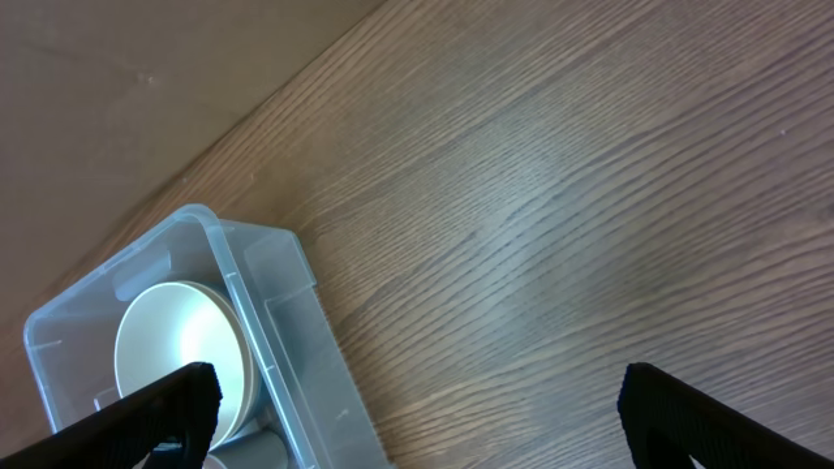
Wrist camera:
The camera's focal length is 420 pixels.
<question>I want to know how far the white bowl at (180,330) is from the camera.</question>
<answer>Roughly 443 millimetres</answer>
<question>I want to know how far the container at (198,248) is from the camera.</question>
<answer>Roughly 399 millimetres</answer>
<question>Left of the end effector or right of it, where's the container at (198,248)?</question>
<answer>Left</answer>
<question>Tell me the sideways offset of the white bowl at (180,330) relative to the end effector.</question>
<answer>248 millimetres to the left</answer>
